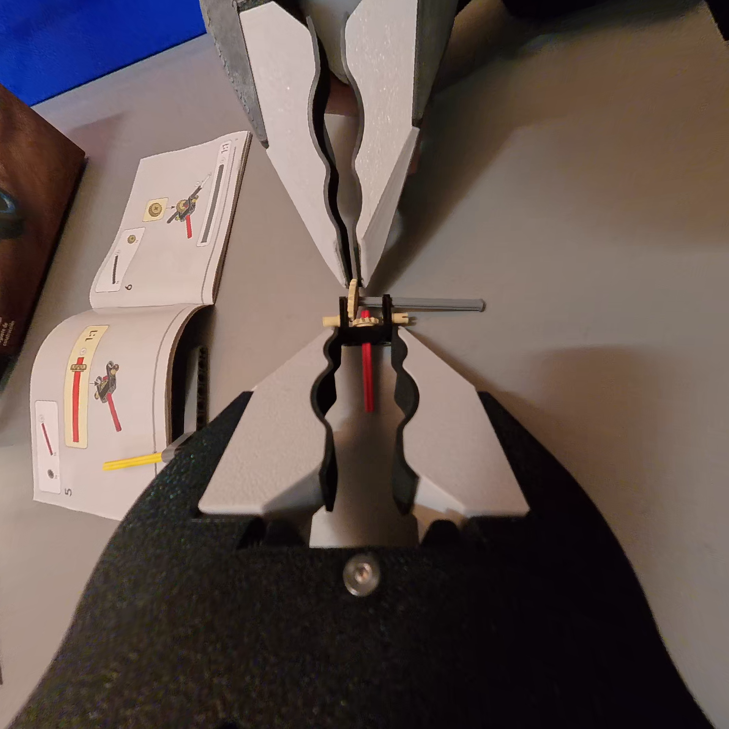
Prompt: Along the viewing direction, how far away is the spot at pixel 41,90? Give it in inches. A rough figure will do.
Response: 13 inches

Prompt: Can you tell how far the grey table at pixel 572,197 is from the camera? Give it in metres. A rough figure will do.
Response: 0.15 metres

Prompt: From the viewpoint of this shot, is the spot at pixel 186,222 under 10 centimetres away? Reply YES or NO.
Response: NO

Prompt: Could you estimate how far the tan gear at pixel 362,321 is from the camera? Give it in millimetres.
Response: 140 millimetres

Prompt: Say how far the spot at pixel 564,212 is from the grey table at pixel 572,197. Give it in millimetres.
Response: 9 millimetres

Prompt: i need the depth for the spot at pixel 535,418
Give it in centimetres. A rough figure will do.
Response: 13 centimetres

